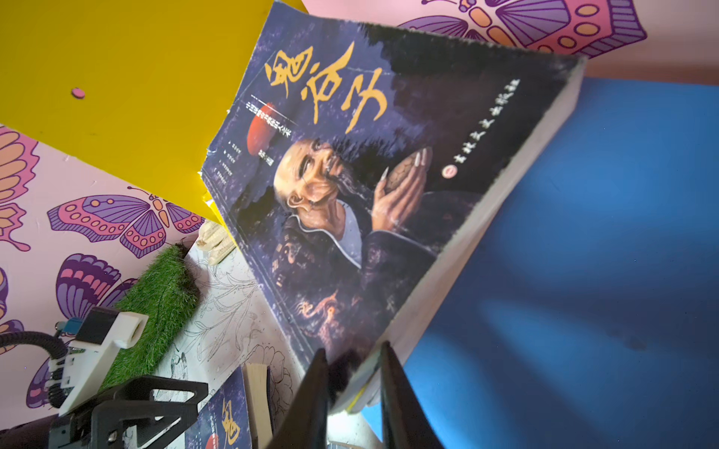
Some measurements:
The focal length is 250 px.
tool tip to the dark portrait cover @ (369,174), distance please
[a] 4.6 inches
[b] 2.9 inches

b

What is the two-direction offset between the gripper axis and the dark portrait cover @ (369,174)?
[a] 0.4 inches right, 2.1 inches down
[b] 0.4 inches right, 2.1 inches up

b

